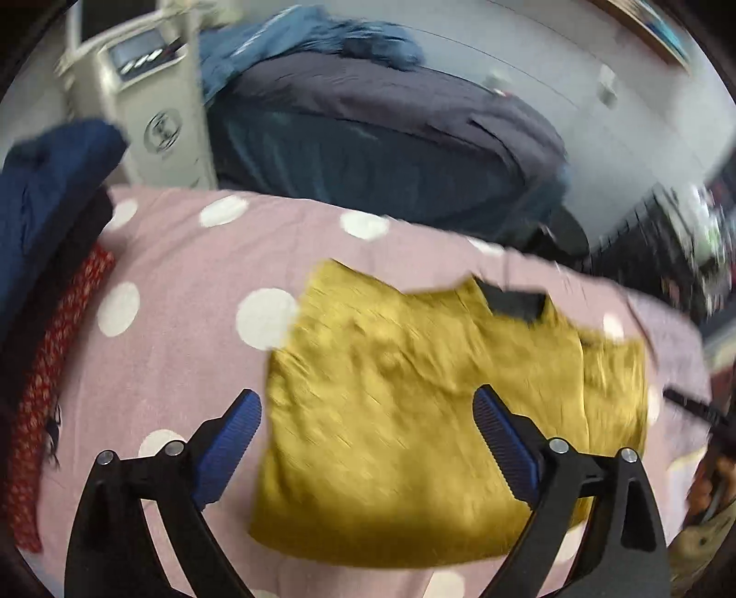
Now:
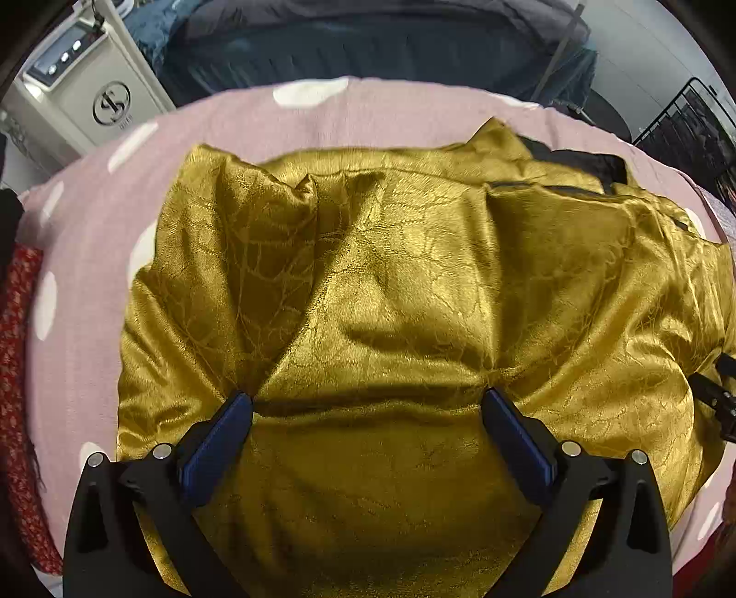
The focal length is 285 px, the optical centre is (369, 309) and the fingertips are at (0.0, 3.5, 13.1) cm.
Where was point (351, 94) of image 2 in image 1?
[390, 236]
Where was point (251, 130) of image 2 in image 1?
[330, 246]
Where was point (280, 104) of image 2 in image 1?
[347, 231]
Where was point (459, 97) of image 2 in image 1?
[452, 247]
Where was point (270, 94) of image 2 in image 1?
[339, 218]
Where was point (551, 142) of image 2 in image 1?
[503, 280]
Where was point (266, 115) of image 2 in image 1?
[339, 237]
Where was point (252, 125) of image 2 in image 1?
[330, 242]
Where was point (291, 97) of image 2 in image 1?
[354, 227]
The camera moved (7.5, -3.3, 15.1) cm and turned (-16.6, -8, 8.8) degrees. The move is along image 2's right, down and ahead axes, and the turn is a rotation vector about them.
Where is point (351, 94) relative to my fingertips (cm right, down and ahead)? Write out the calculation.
Match in image 1: (390, 236)
Lens distortion: too large to triangulate
Depth by eye ~ 19.8 cm
Right of the camera ~ -1.6 cm
Down from the camera ~ -18.8 cm
From the fingertips = (right, down, depth) - fingertips = (-1.6, -18.8, 19.8) - (0.0, 3.5, 13.1) = (-1.6, -22.3, 6.7) cm
Between the fingers? no
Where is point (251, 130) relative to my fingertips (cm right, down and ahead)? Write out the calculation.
Match in image 1: (330, 246)
Lens distortion: too large to triangulate
Depth by eye ~ 18.8 cm
Right of the camera ~ -9.8 cm
Down from the camera ~ -14.9 cm
From the fingertips = (right, down, depth) - fingertips = (-9.8, -14.9, 18.8) - (0.0, 3.5, 13.1) = (-9.8, -18.4, 5.7) cm
Between the fingers? no
